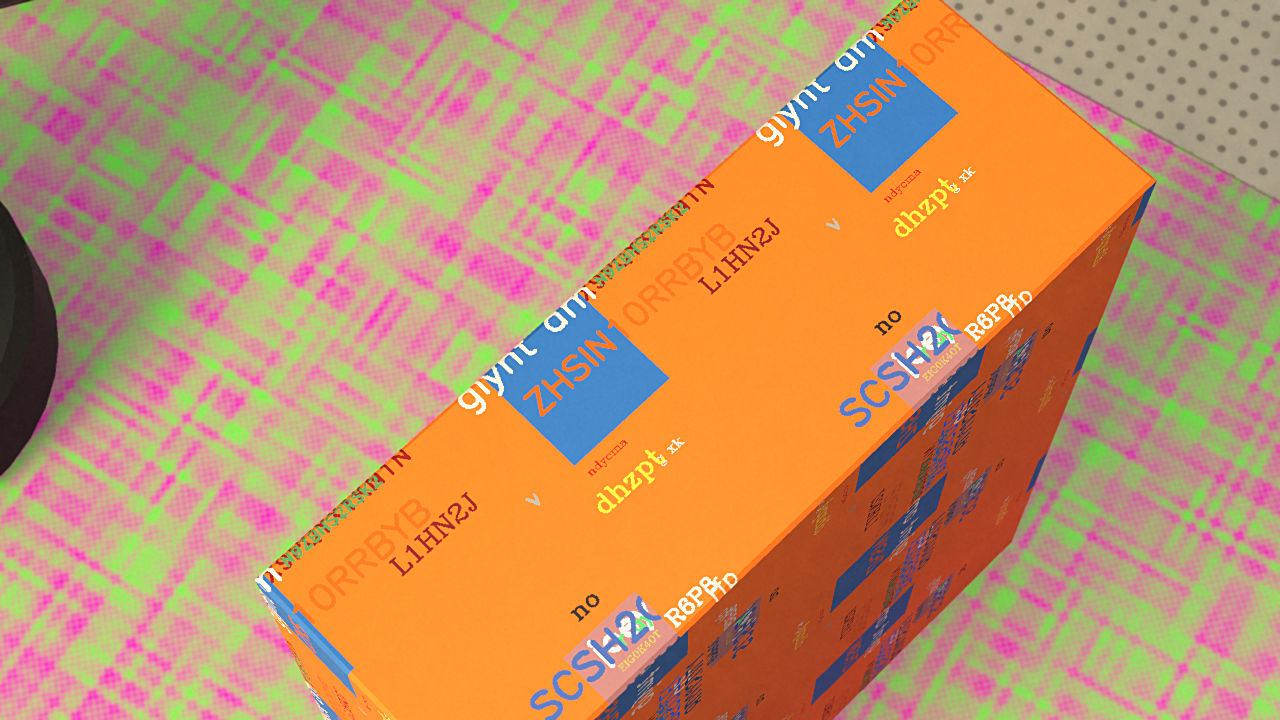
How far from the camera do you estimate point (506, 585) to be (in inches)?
16.72

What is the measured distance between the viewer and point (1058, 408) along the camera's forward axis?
55.1 cm

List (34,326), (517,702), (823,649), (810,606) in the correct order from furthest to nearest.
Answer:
(34,326) → (823,649) → (810,606) → (517,702)

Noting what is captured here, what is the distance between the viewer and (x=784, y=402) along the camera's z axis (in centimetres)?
43.7

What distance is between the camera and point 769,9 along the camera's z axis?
2.317 feet

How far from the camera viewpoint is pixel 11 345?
0.632 m

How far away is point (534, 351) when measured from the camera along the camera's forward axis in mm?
441

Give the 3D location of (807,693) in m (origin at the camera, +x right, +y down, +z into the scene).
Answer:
(0.038, 0.075, 0.567)

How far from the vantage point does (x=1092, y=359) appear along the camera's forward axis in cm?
66.4

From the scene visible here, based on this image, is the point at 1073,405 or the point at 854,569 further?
the point at 1073,405

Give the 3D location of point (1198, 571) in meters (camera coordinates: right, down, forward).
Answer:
(0.143, 0.054, 0.642)

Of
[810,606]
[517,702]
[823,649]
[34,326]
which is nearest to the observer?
[517,702]

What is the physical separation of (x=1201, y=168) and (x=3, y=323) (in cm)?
32.1

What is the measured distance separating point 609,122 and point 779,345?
0.262m

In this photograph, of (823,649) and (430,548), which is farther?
(823,649)

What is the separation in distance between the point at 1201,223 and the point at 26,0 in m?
0.332

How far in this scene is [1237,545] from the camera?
2.114ft

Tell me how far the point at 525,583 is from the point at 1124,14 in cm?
118.8

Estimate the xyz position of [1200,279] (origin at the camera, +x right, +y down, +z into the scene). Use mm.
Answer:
(150, -22, 673)

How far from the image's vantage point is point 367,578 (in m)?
0.425

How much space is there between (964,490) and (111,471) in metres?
0.240

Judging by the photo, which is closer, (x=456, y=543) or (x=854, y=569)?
(x=456, y=543)

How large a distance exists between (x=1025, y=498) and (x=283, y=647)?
0.190 metres
